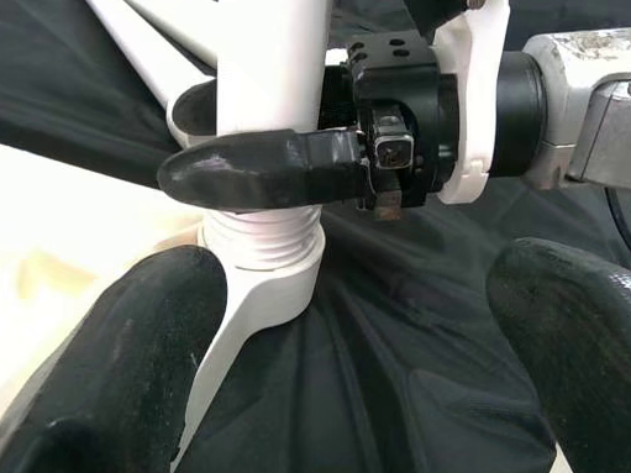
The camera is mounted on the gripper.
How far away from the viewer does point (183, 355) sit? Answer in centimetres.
7.7 centimetres.

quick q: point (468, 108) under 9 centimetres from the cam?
No.

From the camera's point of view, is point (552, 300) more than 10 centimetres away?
No.

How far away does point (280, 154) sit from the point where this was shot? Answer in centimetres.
15.3 centimetres.

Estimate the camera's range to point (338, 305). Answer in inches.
9.3 inches.

